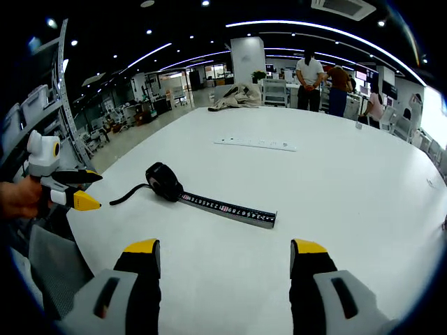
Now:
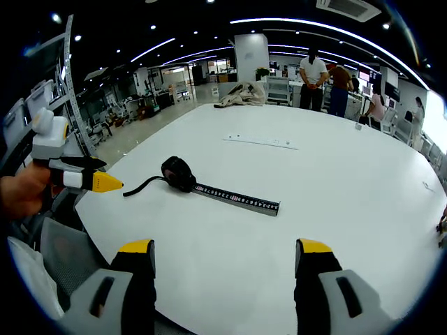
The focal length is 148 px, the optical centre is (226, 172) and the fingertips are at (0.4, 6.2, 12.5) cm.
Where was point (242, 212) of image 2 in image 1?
[233, 224]
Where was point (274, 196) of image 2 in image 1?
[269, 205]
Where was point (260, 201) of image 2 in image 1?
[254, 212]
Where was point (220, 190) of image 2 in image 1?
[208, 199]
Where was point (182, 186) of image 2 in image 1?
[167, 195]
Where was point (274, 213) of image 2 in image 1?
[270, 226]
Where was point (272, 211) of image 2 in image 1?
[268, 223]
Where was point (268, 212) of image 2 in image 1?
[263, 224]
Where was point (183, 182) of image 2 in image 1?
[167, 191]
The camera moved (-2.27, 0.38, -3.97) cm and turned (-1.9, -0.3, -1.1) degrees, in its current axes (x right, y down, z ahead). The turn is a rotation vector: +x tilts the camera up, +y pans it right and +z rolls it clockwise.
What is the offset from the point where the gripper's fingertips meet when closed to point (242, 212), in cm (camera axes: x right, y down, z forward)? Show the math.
Match in image 1: (233, 224)
Lens distortion: small
Without the rotation = (233, 224) rotated by (1.9, 0.3, 1.1) degrees = (233, 219)
Parallax in x = 233 - 242 = -9 px, too small to triangulate
Estimated depth ≈ 31.6 cm
Right of the camera ≈ 3.5 cm
Down from the camera ≈ 8.8 cm
Offset = (right, down, depth) - fingertips = (3.5, 8.8, 31.6) - (0.4, 6.2, 12.5) = (3.1, 2.6, 19.1) cm
If I closed now, would that point be between the fingertips? no
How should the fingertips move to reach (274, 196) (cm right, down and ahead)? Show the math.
Match in image 1: (269, 205)
Lens distortion: small
Without the rotation = (269, 205) rotated by (1.9, 0.3, 1.1) degrees = (269, 201)
Parallax in x = 269 - 274 = -5 px, too small to triangulate
Estimated depth ≈ 33.9 cm
Right of the camera ≈ 11.7 cm
Down from the camera ≈ 5.8 cm
Offset = (right, down, depth) - fingertips = (11.7, 5.8, 33.9) - (0.4, 6.2, 12.5) = (11.3, -0.4, 21.4) cm
If I closed now, would that point be between the fingertips? no
